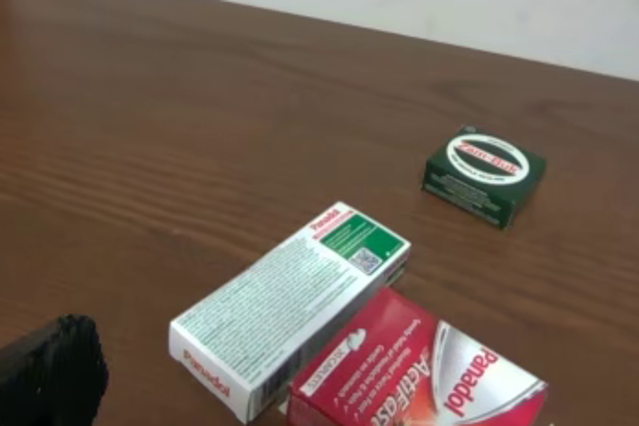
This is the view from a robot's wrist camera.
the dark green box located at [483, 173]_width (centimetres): 6.5
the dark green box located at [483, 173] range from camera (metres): 0.385
